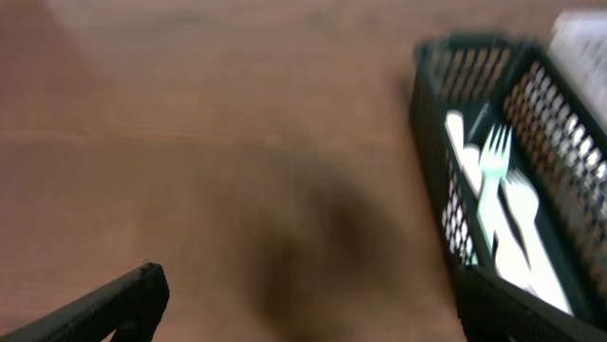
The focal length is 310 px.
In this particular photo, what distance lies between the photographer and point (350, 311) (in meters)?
0.25

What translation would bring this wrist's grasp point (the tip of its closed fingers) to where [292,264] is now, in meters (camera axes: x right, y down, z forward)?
(-0.011, 0.049, 0.181)

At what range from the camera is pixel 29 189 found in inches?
12.92

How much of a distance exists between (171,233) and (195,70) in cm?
23.8

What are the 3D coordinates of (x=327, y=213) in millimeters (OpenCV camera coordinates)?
(21, 40, 302)

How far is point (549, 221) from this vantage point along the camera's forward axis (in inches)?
11.14

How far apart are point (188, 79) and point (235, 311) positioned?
0.30 meters

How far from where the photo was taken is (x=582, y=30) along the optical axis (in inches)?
12.39

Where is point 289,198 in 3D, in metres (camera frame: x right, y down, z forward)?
(-0.016, 0.026, 0.312)

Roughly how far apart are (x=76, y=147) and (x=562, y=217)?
511 millimetres

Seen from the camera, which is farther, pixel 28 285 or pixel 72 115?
pixel 72 115

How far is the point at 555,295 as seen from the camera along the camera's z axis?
249mm

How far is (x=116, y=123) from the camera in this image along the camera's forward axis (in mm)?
376

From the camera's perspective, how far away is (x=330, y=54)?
1.416 ft

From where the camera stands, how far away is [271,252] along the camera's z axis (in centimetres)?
28.2

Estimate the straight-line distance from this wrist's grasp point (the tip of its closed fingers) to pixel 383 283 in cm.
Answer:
19.3

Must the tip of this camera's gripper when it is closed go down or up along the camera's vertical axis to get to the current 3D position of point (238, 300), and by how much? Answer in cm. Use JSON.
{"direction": "down", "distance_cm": 7.6}

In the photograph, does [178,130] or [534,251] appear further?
[178,130]

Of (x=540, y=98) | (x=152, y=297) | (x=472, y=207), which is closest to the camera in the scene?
(x=152, y=297)

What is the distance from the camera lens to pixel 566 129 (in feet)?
0.88

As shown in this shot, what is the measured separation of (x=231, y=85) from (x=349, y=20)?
0.22 meters

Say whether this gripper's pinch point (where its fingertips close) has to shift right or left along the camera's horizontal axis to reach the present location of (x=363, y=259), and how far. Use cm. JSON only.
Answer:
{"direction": "right", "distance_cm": 5.3}

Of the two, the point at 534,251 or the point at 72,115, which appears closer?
the point at 534,251

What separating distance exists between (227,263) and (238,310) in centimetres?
4.2

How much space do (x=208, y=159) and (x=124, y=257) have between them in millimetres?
125

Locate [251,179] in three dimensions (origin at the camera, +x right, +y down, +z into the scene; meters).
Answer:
(-0.057, 0.008, 0.326)

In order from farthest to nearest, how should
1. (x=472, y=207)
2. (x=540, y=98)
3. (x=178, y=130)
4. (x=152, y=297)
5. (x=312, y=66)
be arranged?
(x=312, y=66) → (x=178, y=130) → (x=540, y=98) → (x=472, y=207) → (x=152, y=297)
